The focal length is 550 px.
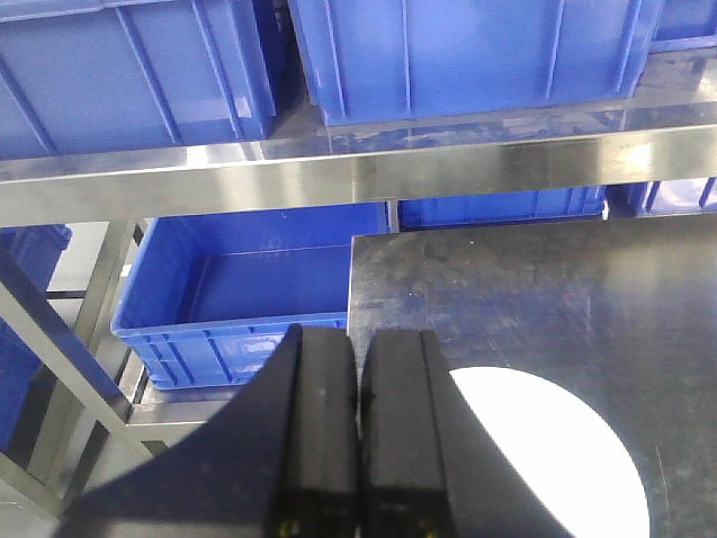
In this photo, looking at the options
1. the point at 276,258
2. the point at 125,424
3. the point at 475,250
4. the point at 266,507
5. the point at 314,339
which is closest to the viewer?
the point at 266,507

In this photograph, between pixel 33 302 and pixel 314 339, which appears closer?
pixel 314 339

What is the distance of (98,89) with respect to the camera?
1.611 feet

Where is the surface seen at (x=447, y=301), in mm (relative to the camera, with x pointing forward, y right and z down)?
(505, 80, 28)

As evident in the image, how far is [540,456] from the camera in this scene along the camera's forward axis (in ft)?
1.331

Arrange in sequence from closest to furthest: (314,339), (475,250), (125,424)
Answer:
(314,339) < (475,250) < (125,424)

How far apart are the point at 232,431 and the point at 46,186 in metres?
0.538

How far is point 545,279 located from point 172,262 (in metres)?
0.734

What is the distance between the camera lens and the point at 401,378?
9.8 cm

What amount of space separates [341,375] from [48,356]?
2.573 feet

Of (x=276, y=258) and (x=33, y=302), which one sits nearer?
(x=33, y=302)

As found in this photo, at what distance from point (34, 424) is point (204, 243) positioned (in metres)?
0.582

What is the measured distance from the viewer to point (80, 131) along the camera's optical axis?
0.524 metres

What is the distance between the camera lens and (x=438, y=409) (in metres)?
0.090

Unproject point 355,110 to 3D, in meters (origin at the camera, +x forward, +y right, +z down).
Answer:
(0.477, -0.003, -0.137)

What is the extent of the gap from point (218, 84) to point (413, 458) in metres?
0.462

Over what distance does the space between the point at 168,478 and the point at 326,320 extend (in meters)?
0.771

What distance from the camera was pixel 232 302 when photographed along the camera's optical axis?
1047mm

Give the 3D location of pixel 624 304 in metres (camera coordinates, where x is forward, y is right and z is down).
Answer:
(0.483, 0.224, 0.029)

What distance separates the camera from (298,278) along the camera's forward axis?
106.9 centimetres

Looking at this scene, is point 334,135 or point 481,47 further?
point 334,135

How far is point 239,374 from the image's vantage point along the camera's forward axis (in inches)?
36.16

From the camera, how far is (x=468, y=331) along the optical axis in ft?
1.578
